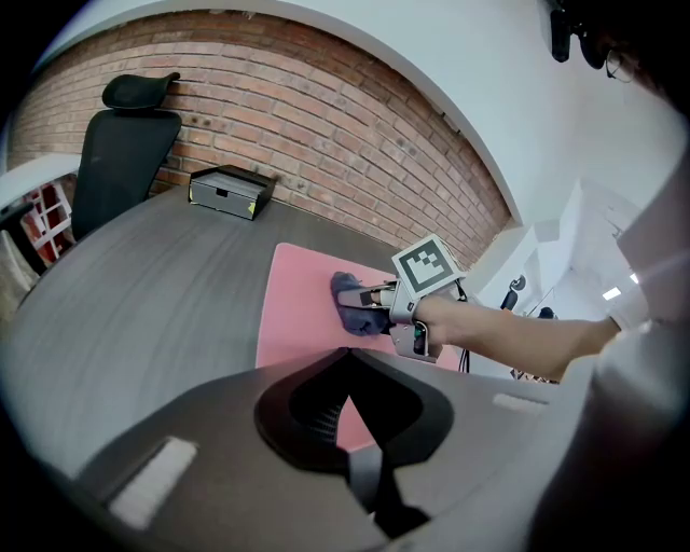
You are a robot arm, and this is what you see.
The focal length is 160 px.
Question: Find the difference in distance from the camera, the black box seen at <229, 192> versus the point at <335, 333>.
Answer: 8.7 centimeters

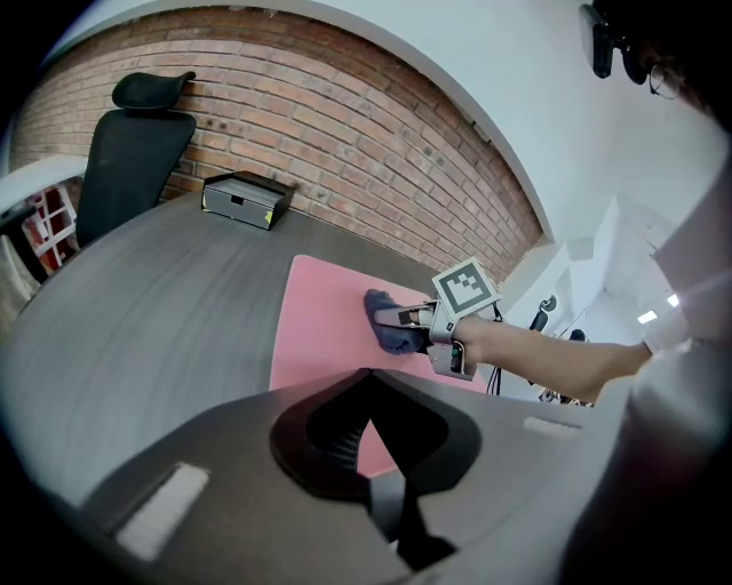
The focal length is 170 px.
Question: Find the difference in distance from the camera, the brick wall seen at <378, 138> versus the flat black box seen at <243, 198>.
Answer: 17.4 centimeters

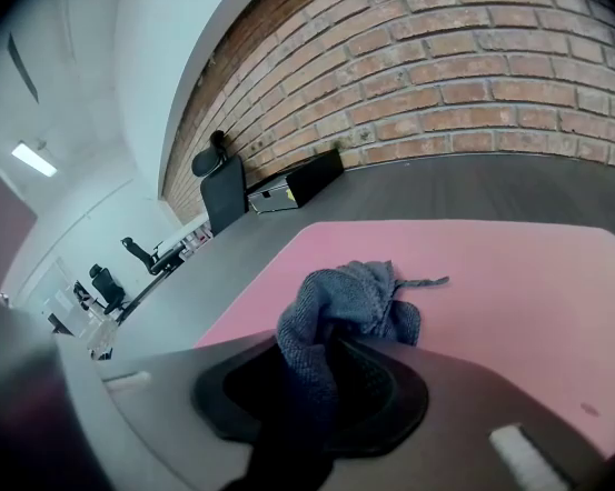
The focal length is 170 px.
Question: Find the difference in distance from the camera, the point at <278, 250> versus the cloth seen at <350, 299>.
Answer: 16.5 centimeters

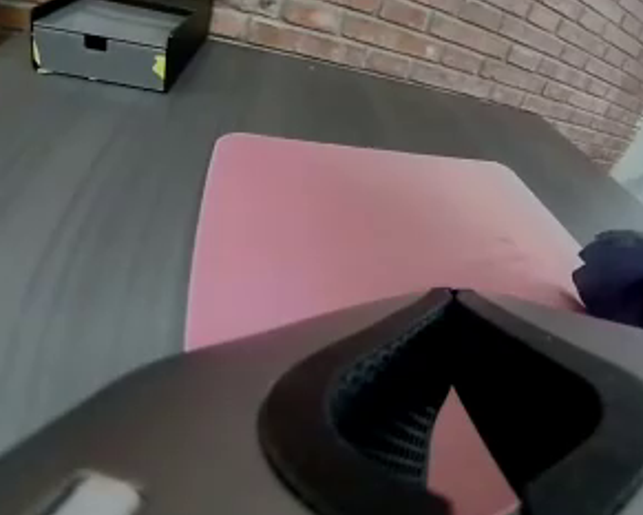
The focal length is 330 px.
Question: Find the difference in distance from the camera, the point at <597, 158> versus the point at <520, 175>.
Answer: 47.3 centimeters

